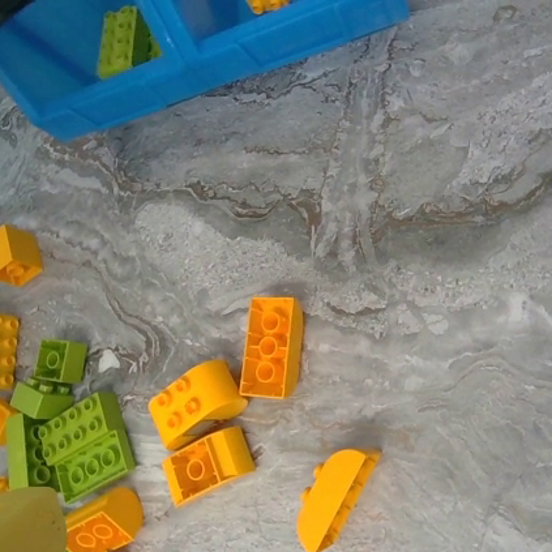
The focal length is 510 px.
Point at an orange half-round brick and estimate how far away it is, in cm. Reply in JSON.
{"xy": [337, 497], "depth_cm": 27.8}
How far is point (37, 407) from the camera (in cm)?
38.0
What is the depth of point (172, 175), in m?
0.415
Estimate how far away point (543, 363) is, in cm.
27.9
